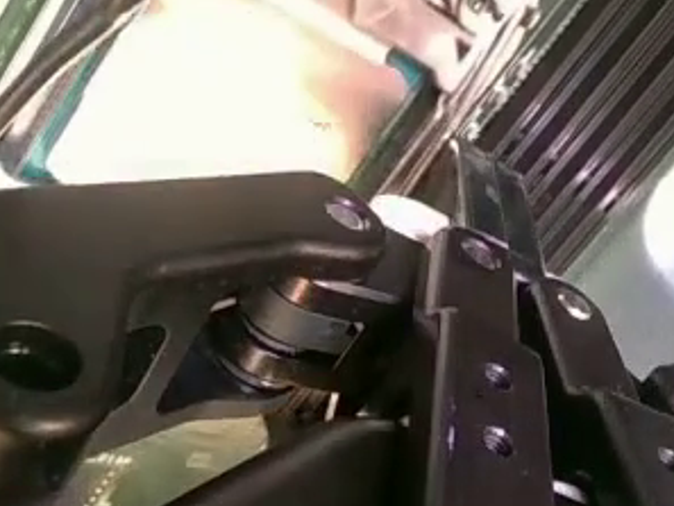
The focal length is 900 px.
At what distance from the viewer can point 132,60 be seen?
0.402 ft

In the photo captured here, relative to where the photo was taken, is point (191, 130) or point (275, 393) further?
point (191, 130)

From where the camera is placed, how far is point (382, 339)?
11.2 centimetres

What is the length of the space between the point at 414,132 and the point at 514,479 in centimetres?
7.8

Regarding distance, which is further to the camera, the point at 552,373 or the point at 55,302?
the point at 552,373

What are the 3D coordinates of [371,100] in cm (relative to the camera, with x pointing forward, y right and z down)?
(13.8, 0.5, -2.3)

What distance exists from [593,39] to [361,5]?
4.8 cm

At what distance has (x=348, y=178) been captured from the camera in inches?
5.71

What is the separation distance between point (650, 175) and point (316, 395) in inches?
3.99

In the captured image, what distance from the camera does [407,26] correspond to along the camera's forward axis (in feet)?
0.434

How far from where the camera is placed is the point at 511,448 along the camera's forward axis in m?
0.082

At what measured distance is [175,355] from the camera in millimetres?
97

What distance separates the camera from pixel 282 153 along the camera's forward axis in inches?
5.41

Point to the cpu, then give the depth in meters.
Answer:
[234, 64], 0.127 meters

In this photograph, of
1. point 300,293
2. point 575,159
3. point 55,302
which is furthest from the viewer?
point 575,159

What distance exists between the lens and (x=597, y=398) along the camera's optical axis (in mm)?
96

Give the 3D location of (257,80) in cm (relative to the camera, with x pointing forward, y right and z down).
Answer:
(12.9, -1.1, -2.5)

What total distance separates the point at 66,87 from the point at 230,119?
0.022 meters
